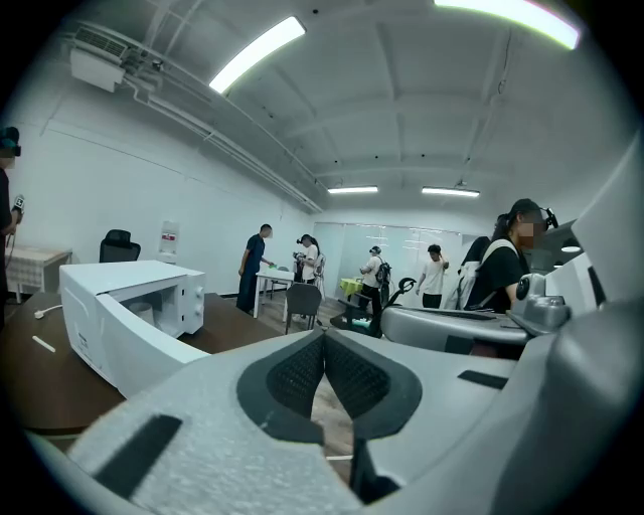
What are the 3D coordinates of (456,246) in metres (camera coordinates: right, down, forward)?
(3.375, -0.208, 3.112)

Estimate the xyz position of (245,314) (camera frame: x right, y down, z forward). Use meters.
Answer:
(-0.448, 0.344, 0.795)

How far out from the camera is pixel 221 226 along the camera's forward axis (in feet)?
8.321

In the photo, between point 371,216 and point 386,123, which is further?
point 371,216

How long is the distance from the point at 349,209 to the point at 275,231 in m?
2.319

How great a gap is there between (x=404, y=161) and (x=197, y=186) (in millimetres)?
4078

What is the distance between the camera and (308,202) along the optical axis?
4.093 meters

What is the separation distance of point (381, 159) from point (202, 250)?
415.0cm

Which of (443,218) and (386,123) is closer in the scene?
(386,123)

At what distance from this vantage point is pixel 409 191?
149.85 inches

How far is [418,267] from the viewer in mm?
3504

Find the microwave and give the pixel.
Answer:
[121,302]

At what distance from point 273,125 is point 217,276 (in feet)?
10.460

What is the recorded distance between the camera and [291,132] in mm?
2517

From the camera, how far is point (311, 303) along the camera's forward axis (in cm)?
182.6

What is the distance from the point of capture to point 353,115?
6.603ft

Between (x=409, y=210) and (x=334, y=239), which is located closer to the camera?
(x=409, y=210)

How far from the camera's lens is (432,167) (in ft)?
8.327
